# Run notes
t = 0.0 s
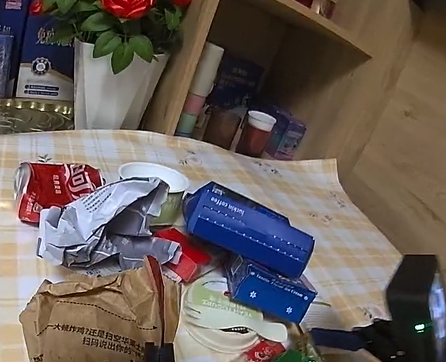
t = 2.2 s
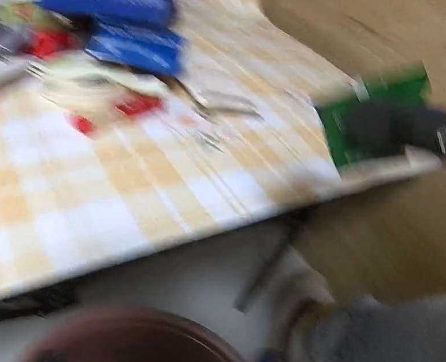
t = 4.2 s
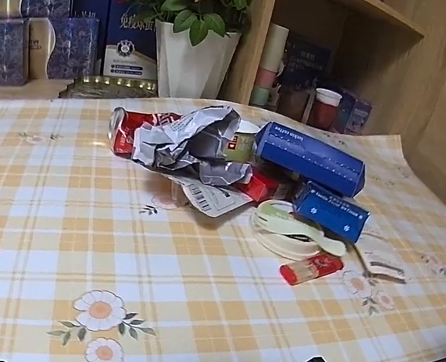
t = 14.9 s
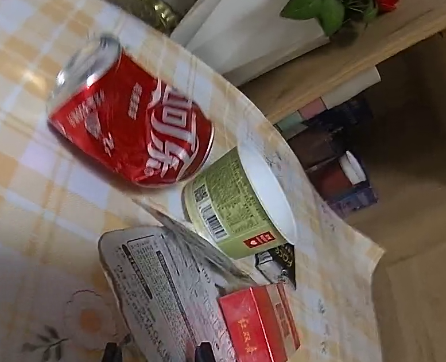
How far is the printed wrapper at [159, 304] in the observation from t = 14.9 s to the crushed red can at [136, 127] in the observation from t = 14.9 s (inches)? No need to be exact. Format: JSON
{"result_in": 5}
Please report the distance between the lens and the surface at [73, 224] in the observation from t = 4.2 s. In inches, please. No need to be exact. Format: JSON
{"result_in": 12}
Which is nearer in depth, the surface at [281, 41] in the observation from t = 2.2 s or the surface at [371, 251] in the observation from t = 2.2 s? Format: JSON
{"result": "surface at [281, 41] in the observation from t = 2.2 s"}
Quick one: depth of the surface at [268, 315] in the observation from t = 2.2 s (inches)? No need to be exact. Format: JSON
{"result_in": 30}
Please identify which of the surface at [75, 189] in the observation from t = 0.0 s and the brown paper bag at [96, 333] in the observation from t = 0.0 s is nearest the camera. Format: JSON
{"result": "brown paper bag at [96, 333] in the observation from t = 0.0 s"}
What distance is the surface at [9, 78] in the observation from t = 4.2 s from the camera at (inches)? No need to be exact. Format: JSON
{"result_in": 28}
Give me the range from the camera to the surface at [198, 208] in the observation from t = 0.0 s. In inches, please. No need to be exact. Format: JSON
{"result_in": 13}
